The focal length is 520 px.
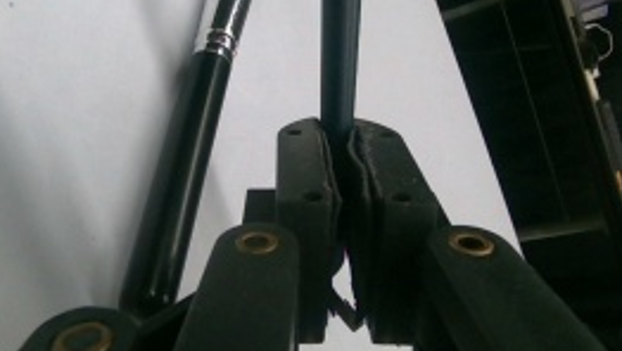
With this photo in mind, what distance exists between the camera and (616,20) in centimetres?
153.5

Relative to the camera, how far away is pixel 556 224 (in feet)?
5.324

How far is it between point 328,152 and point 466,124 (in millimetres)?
331

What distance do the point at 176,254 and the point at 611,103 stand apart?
1.831 metres

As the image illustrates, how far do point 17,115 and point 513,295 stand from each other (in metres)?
0.098

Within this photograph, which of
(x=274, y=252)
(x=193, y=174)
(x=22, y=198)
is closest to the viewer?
(x=274, y=252)

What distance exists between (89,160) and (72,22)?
3.4 cm

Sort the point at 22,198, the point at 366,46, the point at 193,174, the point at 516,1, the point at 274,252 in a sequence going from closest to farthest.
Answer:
the point at 274,252 → the point at 22,198 → the point at 193,174 → the point at 366,46 → the point at 516,1

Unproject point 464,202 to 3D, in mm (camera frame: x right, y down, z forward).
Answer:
(101, 18, 348)

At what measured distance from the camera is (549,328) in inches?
2.23

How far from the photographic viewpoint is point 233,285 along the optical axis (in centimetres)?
6.3

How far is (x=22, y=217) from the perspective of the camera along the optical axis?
0.329 feet

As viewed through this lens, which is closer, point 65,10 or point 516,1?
point 65,10

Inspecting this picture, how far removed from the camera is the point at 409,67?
32.1 cm

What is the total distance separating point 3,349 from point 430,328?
0.075 m

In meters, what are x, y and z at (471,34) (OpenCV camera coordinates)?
(0.503, -0.446, 1.622)

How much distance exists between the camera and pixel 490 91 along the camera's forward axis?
5.377 feet

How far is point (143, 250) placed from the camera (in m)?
0.115

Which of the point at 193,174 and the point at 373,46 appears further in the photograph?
the point at 373,46

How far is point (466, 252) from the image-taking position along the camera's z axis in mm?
70

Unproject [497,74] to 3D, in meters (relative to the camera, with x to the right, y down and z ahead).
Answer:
(0.581, -0.317, 1.619)
